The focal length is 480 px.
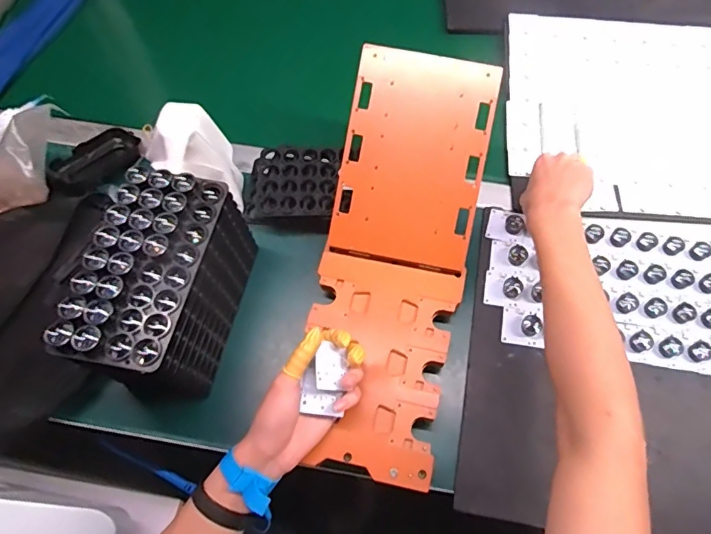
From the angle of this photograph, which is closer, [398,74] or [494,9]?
[398,74]

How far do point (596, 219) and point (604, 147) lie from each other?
131 mm

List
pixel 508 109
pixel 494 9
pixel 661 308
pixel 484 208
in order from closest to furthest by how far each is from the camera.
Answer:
pixel 661 308 < pixel 484 208 < pixel 508 109 < pixel 494 9

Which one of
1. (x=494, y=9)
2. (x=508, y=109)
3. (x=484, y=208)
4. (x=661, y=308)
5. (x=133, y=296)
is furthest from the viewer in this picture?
(x=494, y=9)

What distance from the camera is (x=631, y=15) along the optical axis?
740mm

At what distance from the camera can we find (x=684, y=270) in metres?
0.56

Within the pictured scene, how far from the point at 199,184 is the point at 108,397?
25.8cm

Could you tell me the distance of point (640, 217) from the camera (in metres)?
0.60

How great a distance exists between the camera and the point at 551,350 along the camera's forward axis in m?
0.42

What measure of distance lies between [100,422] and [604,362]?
51.8 cm

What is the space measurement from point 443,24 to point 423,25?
3.4 centimetres

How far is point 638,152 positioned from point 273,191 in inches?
20.29

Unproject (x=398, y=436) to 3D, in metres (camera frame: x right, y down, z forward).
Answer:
(0.045, 0.173, 0.490)

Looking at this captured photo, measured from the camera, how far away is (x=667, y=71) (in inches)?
27.77

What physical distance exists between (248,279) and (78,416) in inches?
8.98

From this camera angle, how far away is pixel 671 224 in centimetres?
59.4

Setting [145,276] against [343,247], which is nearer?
[145,276]

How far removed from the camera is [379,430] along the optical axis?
1.623 feet

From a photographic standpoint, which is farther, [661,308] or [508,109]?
[508,109]

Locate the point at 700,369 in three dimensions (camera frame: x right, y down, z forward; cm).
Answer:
(39.3, 11.7, 51.7)

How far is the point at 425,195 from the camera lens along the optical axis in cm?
54.5

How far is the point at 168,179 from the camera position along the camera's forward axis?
493mm

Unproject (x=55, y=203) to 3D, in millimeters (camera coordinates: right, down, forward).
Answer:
(-360, -77, 620)
